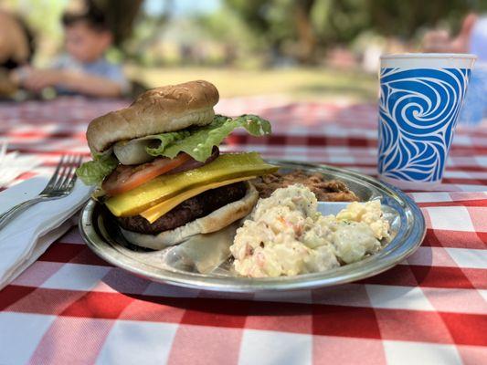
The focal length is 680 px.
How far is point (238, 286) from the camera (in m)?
0.401
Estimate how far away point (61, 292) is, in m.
0.430
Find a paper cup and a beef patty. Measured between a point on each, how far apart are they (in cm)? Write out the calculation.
Paper cup: pixel (419, 115), depth ≈ 58.6 cm
Beef patty: pixel (186, 210), depth ≈ 50.7 cm
Gap across the image ≈ 21.0 cm
Depth gap = 58.6 - 50.7 = 7.9 cm
Total distance = sqrt(gap across the image^2 + depth gap^2) = sqrt(21.0^2 + 7.9^2) = 22.4 cm
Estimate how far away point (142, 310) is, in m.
0.412
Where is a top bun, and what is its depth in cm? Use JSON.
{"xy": [155, 114], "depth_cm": 51.1}
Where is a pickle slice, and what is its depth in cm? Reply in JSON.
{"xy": [187, 182], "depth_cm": 50.9}
